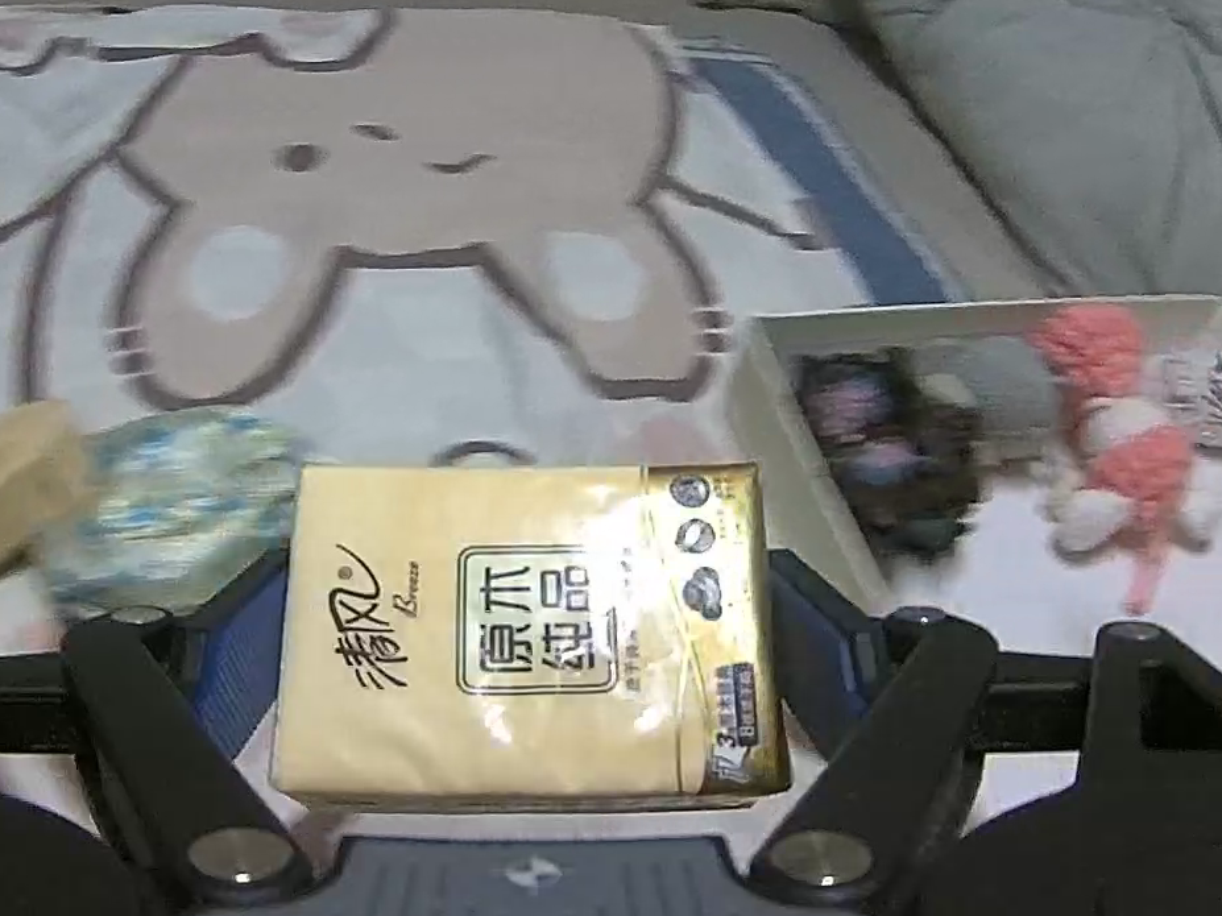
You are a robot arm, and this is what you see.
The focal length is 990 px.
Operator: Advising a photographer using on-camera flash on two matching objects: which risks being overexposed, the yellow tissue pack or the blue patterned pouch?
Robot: the yellow tissue pack
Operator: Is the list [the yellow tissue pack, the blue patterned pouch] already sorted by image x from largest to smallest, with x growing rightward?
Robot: yes
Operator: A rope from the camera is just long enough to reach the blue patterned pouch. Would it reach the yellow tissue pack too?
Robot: yes
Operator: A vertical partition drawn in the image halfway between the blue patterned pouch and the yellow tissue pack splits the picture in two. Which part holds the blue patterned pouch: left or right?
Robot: left
